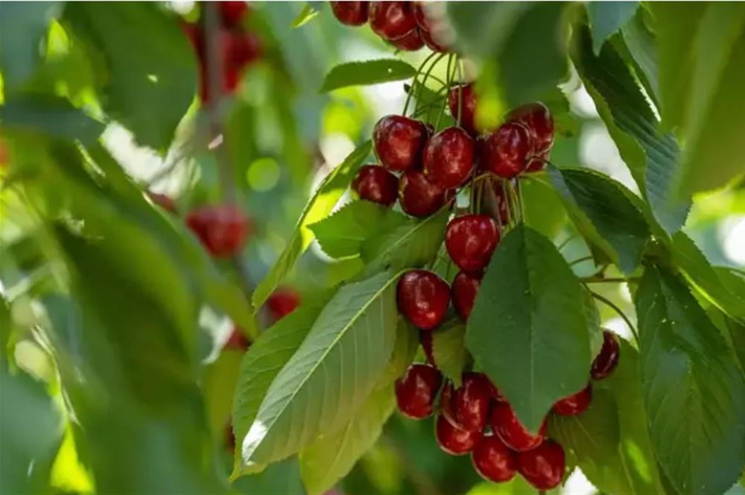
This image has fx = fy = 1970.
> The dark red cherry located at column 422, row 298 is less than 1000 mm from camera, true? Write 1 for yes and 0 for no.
1
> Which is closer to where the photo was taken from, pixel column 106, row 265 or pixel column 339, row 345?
Comparing how far pixel column 106, row 265 and pixel column 339, row 345 are from the camera, the nearer is pixel column 339, row 345.
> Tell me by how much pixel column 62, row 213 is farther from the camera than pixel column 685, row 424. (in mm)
From the camera, pixel column 62, row 213 is more distant than pixel column 685, row 424 by 138 mm.
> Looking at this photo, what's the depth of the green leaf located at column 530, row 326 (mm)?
The photo places the green leaf located at column 530, row 326 at a depth of 718 mm.
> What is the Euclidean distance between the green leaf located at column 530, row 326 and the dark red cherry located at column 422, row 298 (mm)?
The distance from the green leaf located at column 530, row 326 to the dark red cherry located at column 422, row 298 is 61 mm.
